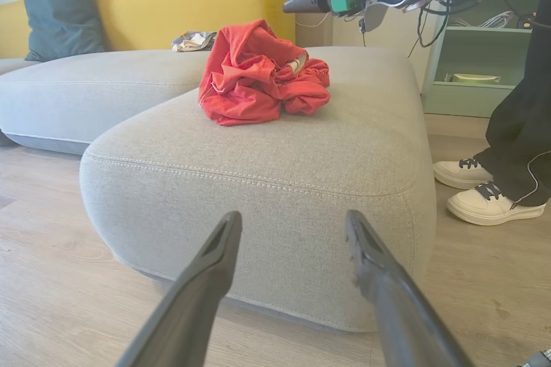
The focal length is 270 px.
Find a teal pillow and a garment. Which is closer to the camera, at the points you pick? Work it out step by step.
Teal pillow: at (66, 35), depth ≈ 126.5 cm
Garment: at (261, 76), depth ≈ 35.6 cm
Comparison: 35.6 < 126.5
Answer: garment
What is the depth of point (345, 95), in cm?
47.5
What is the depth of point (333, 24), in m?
1.49
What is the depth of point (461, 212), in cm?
75.0
